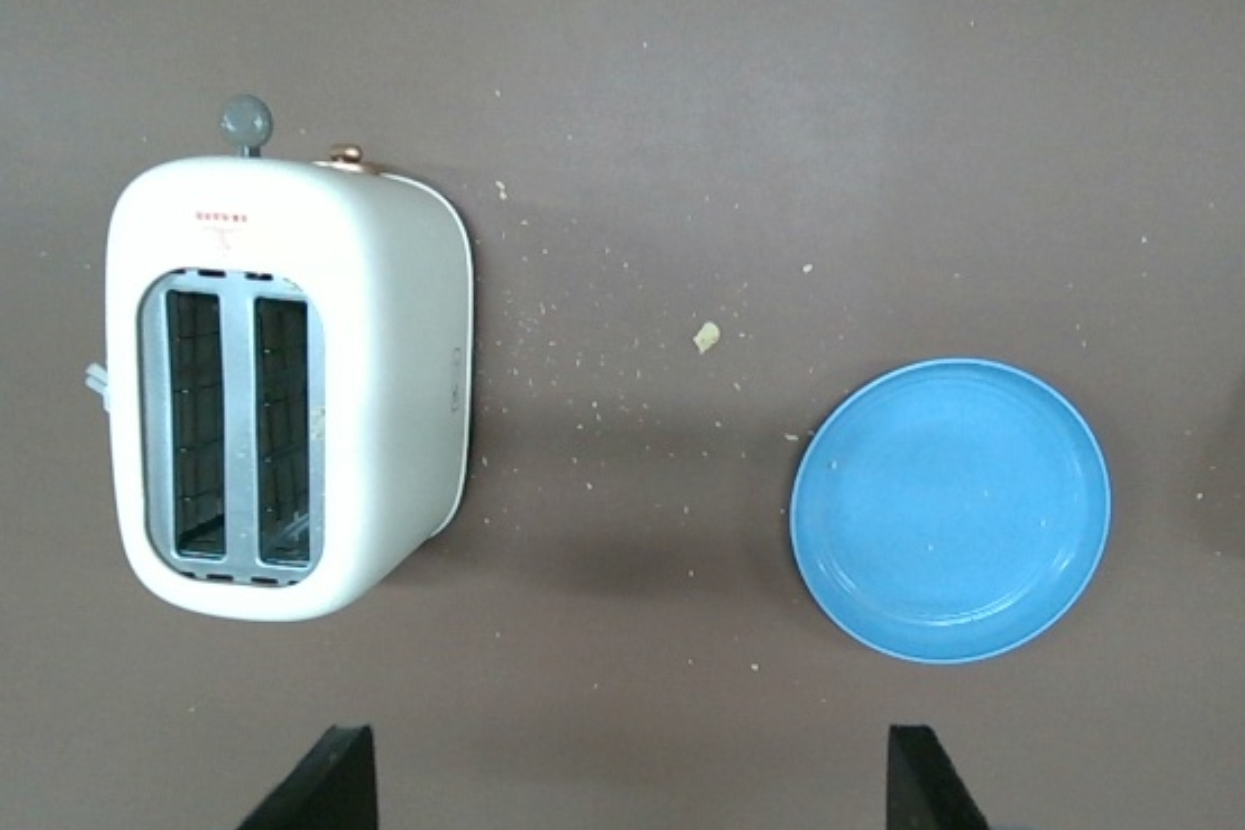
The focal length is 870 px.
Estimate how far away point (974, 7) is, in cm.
50.4
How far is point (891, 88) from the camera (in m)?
0.515
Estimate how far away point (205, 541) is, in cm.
43.7
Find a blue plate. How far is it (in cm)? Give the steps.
Position in the image: (954, 485)
Edge pixels: (792, 511), (1109, 511)
Apparent span = 1109 - 792 = 317 px
Physical span ≈ 19.6 cm
Depth = focal length * physical span / apparent span = 870 * 19.6 / 317 = 53.8 cm
